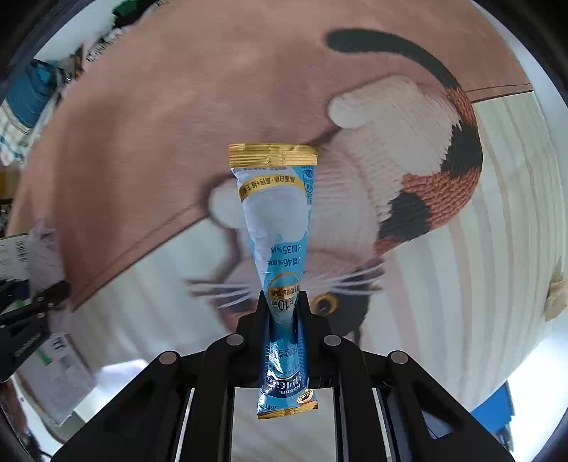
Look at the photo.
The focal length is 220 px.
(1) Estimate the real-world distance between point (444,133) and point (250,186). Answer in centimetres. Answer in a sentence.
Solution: distance from point (444,133) to point (250,186) is roughly 15.6 cm
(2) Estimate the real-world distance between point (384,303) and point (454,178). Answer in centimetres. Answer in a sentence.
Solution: distance from point (384,303) to point (454,178) is roughly 11.3 cm
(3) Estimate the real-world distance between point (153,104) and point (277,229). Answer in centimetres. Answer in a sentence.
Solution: distance from point (153,104) to point (277,229) is roughly 13.7 cm
